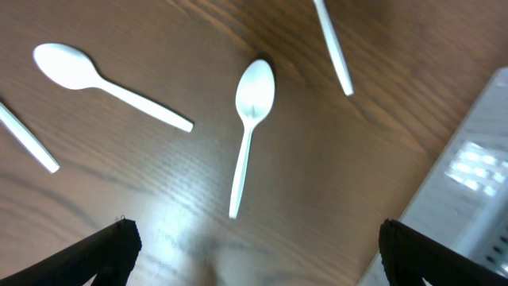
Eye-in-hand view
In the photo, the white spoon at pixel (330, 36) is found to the right of the gripper.
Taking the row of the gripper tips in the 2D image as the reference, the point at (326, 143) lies above it.
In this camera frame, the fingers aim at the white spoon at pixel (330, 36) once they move up.
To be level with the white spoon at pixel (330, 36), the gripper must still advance 21.3 cm.
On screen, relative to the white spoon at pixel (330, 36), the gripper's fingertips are lower.
